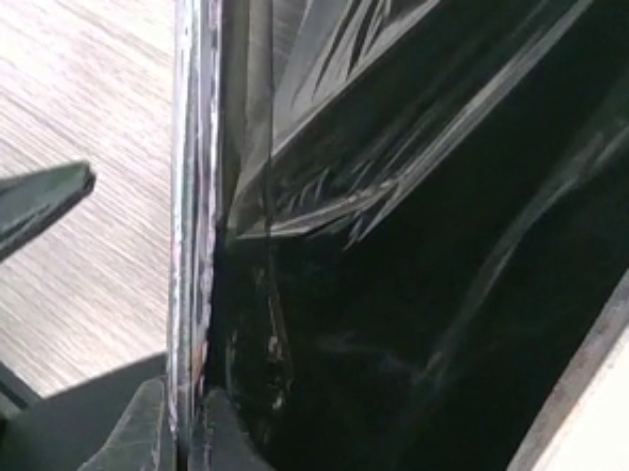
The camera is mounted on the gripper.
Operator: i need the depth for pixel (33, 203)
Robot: 245 millimeters
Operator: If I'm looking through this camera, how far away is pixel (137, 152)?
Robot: 447 millimeters
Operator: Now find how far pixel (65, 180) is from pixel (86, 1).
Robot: 227 millimeters
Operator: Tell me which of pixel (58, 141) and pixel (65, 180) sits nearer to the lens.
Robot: pixel (65, 180)
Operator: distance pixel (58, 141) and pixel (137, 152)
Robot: 58 millimeters
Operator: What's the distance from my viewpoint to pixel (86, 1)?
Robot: 447 millimeters
